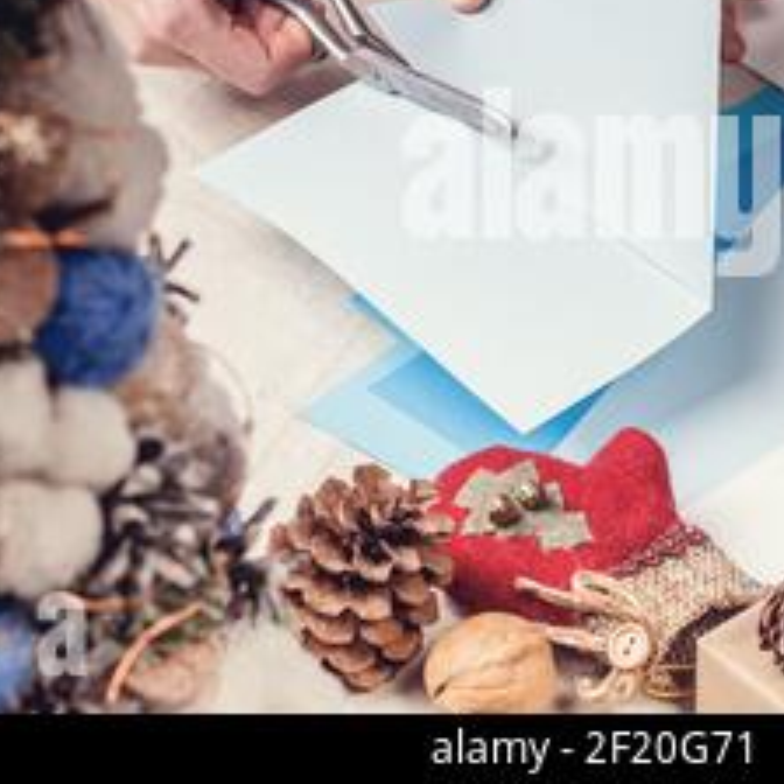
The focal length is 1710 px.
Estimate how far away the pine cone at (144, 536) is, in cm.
35.3
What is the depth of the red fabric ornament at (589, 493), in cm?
41.5
